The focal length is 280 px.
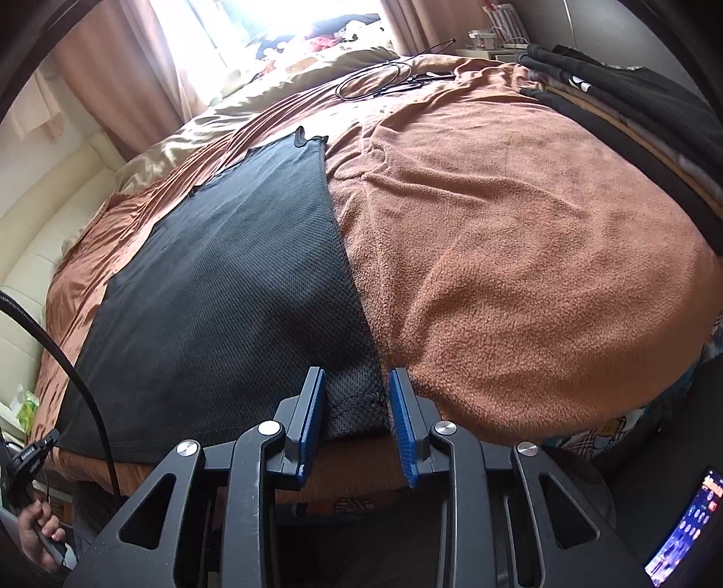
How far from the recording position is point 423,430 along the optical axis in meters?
0.078

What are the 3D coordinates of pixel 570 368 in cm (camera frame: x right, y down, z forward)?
(8.8, 2.5, 9.1)

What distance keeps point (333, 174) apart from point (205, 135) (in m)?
0.837

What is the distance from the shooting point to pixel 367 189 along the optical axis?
19.1 cm

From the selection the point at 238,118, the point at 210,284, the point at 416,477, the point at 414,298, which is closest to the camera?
the point at 416,477

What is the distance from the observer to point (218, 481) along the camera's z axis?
0.064 metres

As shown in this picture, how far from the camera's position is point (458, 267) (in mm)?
132

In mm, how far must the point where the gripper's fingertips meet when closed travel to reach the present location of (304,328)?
38

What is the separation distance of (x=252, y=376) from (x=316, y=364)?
0.034 meters

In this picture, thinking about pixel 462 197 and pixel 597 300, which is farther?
pixel 462 197

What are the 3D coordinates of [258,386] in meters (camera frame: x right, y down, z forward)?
(-0.047, 0.037, 0.126)

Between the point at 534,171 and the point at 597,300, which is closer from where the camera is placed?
the point at 597,300

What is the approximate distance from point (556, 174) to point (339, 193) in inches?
6.56

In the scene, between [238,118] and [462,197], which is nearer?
[462,197]

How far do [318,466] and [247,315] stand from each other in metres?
0.090

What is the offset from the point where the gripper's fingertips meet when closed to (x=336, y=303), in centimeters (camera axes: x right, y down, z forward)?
(-1.1, -3.9, 0.7)

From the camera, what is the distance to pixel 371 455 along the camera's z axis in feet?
0.344

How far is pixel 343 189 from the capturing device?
20.4 centimetres

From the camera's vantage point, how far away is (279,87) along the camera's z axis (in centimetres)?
74.4

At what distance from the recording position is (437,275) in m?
0.133

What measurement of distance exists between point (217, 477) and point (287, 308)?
0.093 m

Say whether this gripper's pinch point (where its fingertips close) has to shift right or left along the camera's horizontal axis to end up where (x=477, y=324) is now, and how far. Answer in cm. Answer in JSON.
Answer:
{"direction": "right", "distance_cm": 5.1}

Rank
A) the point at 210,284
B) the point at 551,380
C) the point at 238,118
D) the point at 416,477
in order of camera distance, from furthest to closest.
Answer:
the point at 238,118 → the point at 210,284 → the point at 551,380 → the point at 416,477

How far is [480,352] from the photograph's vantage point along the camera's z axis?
10.8 cm

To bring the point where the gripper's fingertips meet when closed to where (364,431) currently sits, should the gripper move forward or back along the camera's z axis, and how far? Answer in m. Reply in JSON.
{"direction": "back", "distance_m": 0.028}

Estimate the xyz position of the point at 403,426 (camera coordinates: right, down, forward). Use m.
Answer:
(0.014, 0.038, 0.084)

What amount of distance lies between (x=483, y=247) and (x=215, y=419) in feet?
0.539
